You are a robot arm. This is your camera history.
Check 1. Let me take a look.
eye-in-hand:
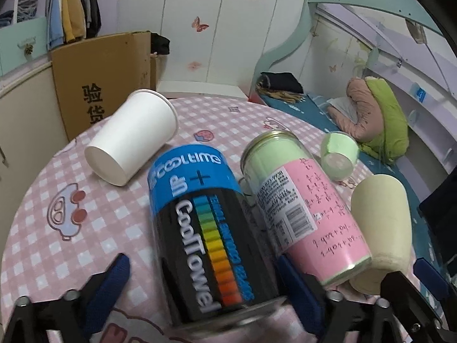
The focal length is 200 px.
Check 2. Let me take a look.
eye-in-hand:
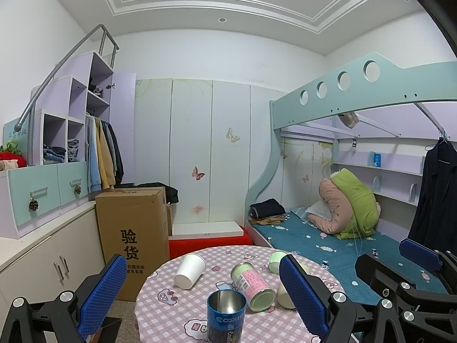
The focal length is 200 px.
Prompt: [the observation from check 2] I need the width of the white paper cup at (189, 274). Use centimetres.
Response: 6.2 centimetres

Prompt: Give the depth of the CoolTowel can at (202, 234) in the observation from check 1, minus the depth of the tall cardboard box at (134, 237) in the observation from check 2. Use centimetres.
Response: -111.2 centimetres

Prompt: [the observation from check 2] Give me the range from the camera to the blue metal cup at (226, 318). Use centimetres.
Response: 26.2 centimetres

